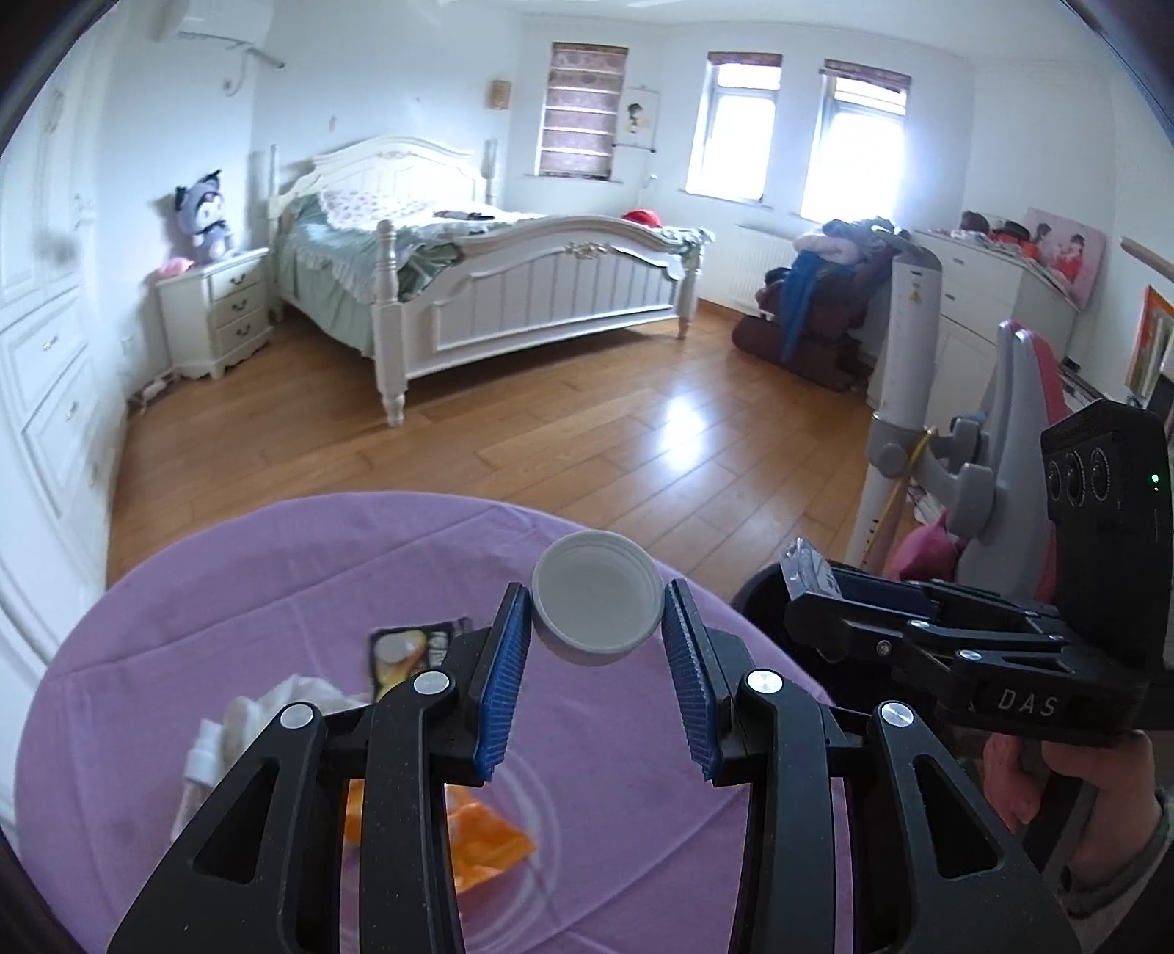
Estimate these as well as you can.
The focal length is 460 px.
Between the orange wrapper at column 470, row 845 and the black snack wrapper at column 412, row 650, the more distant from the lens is the black snack wrapper.
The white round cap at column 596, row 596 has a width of 4cm.
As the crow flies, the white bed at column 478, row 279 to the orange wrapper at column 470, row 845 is 163cm.
